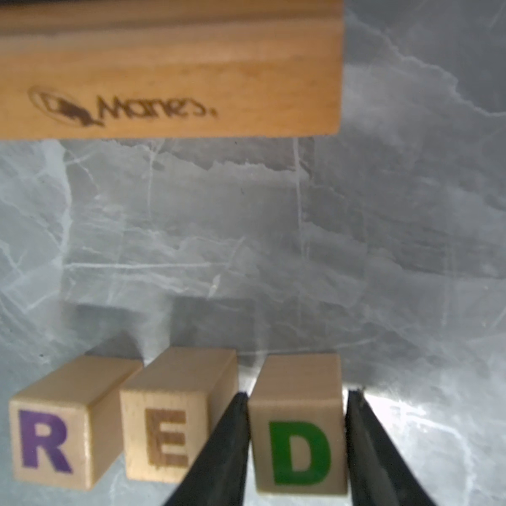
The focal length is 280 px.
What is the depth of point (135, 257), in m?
0.117
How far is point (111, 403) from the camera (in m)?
0.102
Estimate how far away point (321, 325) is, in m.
0.112
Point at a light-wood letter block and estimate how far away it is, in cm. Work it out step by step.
Position in the image: (294, 403)
Edge pixels: (250, 427), (343, 423)
Apparent span = sqrt((343 - 250)^2 + (427 - 423)^2) = 93 px
Actual span ≈ 2.8 cm
Distance = focal length * actual span / apparent span = 280 * 2.8 / 93 = 8.4 cm
